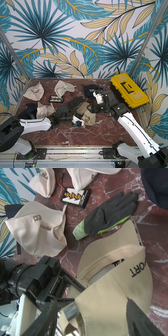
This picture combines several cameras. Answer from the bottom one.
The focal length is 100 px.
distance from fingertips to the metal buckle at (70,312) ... 64 mm.
